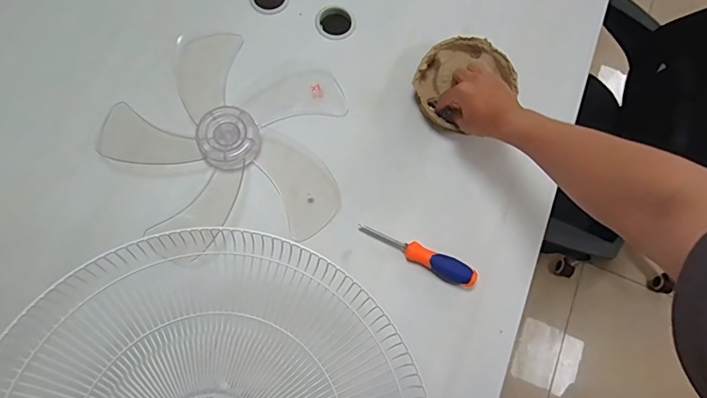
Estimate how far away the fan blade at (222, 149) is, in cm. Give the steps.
Edges: (107, 114), (346, 114)
Real size across the view ≈ 36.6 cm
Apparent size = 346 - 107 = 239 px
Focal length ≈ 440 px
Depth = focal length · real size / apparent size = 440 · 36.6 / 239 = 67.4 cm
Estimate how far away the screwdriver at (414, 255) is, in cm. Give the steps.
Edges: (359, 224), (476, 283)
Real size across the view ≈ 19.4 cm
Apparent size = √((476 - 359)² + (283 - 224)²) = 131 px
Depth = focal length · real size / apparent size = 440 · 19.4 / 131 = 65.2 cm
